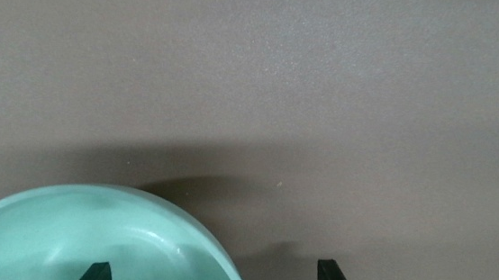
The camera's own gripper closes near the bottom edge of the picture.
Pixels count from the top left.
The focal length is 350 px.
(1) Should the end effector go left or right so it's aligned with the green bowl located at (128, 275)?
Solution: left
